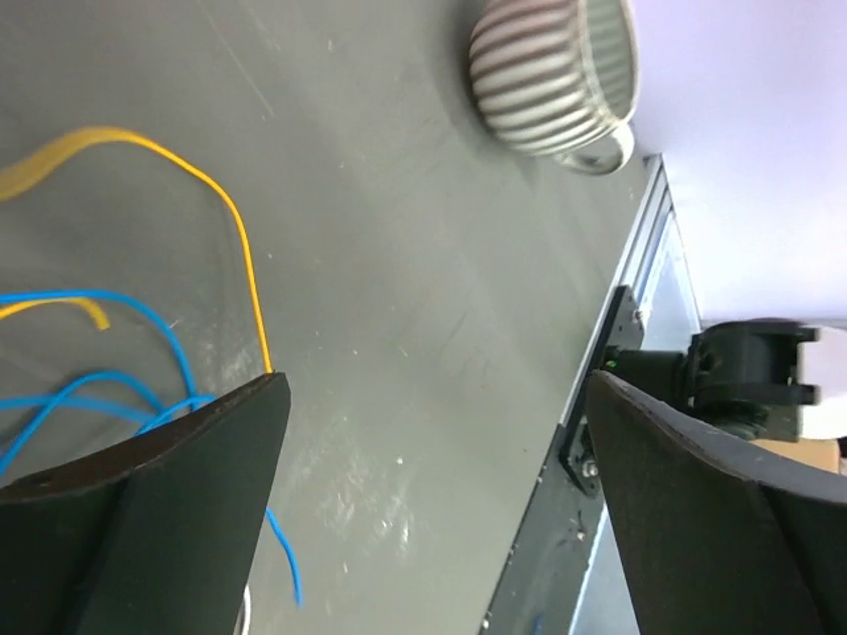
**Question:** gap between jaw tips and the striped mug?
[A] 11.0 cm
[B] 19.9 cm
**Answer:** B

